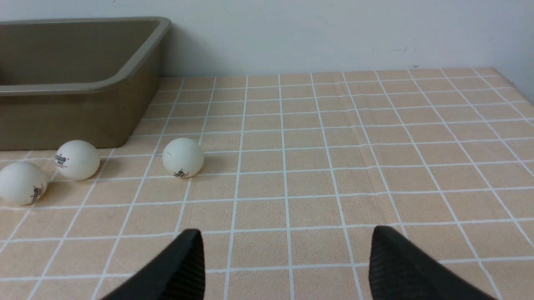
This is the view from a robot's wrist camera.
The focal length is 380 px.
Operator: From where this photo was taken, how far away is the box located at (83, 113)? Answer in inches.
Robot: 15.1 in
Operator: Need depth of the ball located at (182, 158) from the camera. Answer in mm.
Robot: 360 mm
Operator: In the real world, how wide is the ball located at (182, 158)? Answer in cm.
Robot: 4.0 cm
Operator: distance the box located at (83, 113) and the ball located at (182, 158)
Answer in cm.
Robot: 11.7 cm
